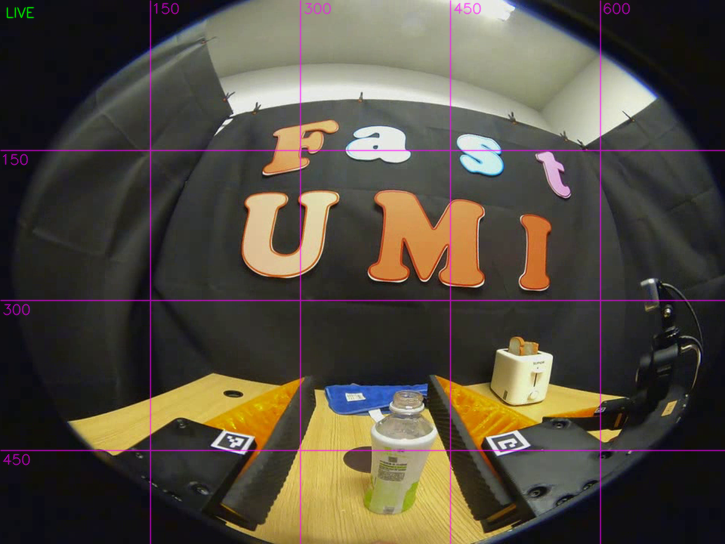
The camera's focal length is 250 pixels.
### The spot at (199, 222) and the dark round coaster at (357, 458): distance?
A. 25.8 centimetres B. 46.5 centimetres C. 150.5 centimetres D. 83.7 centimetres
D. 83.7 centimetres

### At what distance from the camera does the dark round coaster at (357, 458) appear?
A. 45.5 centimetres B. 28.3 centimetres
B. 28.3 centimetres

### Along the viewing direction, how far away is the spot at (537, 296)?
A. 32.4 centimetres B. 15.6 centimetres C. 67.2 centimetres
C. 67.2 centimetres

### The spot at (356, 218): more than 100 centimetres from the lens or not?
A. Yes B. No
B. No

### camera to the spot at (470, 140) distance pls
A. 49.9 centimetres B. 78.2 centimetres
B. 78.2 centimetres

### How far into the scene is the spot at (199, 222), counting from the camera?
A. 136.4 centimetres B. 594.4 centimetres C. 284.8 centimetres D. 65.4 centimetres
D. 65.4 centimetres

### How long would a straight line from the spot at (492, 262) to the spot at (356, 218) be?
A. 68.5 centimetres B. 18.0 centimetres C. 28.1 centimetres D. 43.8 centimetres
D. 43.8 centimetres

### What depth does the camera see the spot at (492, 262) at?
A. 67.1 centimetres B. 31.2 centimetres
A. 67.1 centimetres

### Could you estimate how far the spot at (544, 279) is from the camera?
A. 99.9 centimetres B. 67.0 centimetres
B. 67.0 centimetres

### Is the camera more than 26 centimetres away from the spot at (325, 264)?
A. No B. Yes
B. Yes

